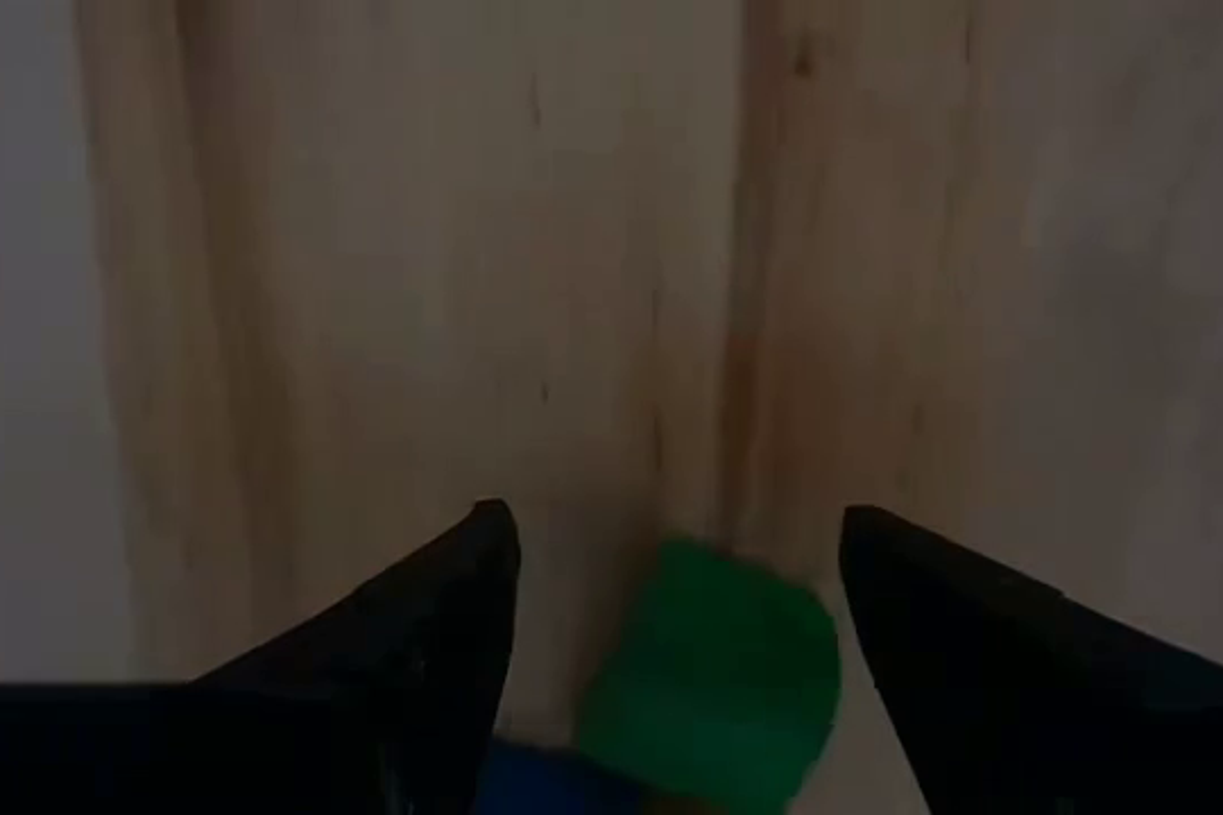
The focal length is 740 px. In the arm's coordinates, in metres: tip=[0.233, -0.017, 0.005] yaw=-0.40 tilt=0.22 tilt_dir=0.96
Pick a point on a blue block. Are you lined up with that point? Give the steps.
Blue block: at (542, 784)
Going straight down, the gripper lands at: (690, 535)
Offset right in the picture ≈ -0.024 m
Offset up in the picture ≈ -0.042 m
Picture right, in the arm's axes = (cos(yaw), sin(yaw)) = (cos(-0.40), sin(-0.40)) = (0.921, -0.389)
Picture up, in the arm's axes = (-sin(yaw), cos(yaw)) = (0.389, 0.921)
Move = offset right × picture right + offset up × picture up = -0.024 × (0.921, -0.389) + (-0.042) × (0.389, 0.921) = (-0.038, -0.029) m
Goal = tip + move = (0.233, -0.017) + (-0.038, -0.029) = (0.195, -0.046) m
Length of the move = √((-0.038)² + (-0.029)²) = 0.048 m
Lined up (within 0.02 m)? 0.048 ≥ 0.02, so no
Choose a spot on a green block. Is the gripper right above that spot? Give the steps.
Green block: at (714, 693)
Going straight down, the gripper lands at: (690, 535)
Offset right in the picture ≈ 0.001 m
Offset up in the picture ≈ -0.019 m
Picture right, in the arm's axes = (cos(yaw), sin(yaw)) = (cos(-0.40), sin(-0.40)) = (0.921, -0.389)
Picture up, in the arm's axes = (-sin(yaw), cos(yaw)) = (0.389, 0.921)
Move = offset right × picture right + offset up × picture up = 0.001 × (0.921, -0.389) + (-0.019) × (0.389, 0.921) = (-0.006, -0.018) m
Goal = tip + move = (0.233, -0.017) + (-0.006, -0.018) = (0.227, -0.035) m
Length of the move = √((-0.006)² + (-0.018)²) = 0.019 m
Lined up (within 0.02 m)? 0.019 < 0.02, so yes
